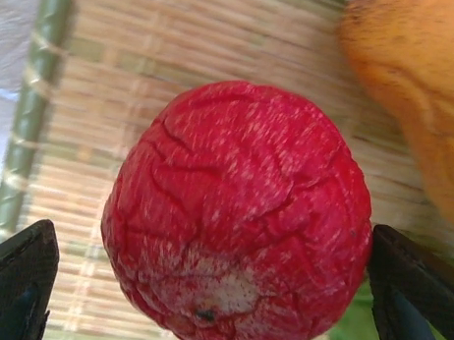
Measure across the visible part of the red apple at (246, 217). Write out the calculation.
True size: about 5.9 cm
Edges: (165, 327), (324, 115)
Size in pixels = sqrt((324 - 165)^2 + (327 - 115)^2) = 265 px
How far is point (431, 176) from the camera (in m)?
0.102
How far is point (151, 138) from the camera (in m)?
0.092
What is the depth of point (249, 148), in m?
0.080
